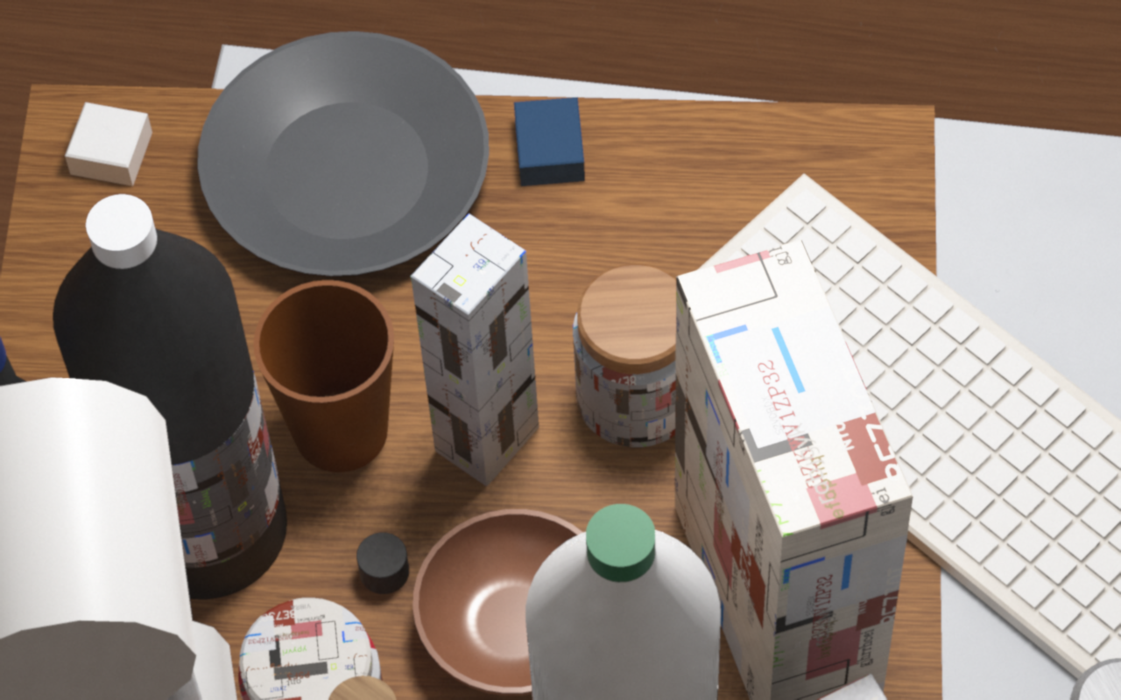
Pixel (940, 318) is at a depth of 5.6ft.
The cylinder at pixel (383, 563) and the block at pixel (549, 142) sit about 0.9ft from each other.
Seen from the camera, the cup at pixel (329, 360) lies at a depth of 5.6ft.
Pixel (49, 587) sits 3.9ft from the camera.
